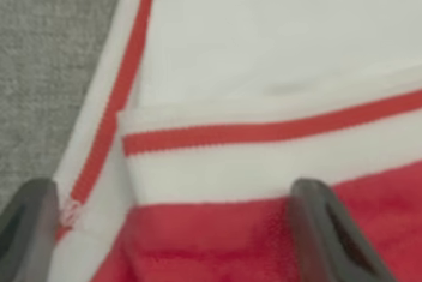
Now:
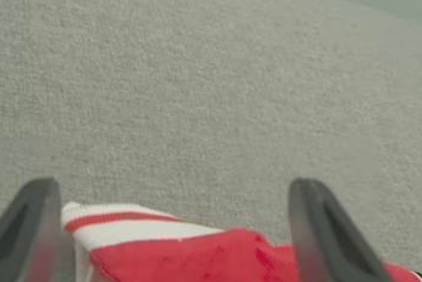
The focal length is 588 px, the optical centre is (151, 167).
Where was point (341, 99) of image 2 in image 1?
out of view
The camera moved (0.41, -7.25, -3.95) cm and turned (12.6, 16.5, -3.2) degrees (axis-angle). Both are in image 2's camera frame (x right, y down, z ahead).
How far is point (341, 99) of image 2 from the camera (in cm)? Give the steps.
Match in image 1: out of view, so can't triangulate
Depth by eye ≈ 33.0 cm
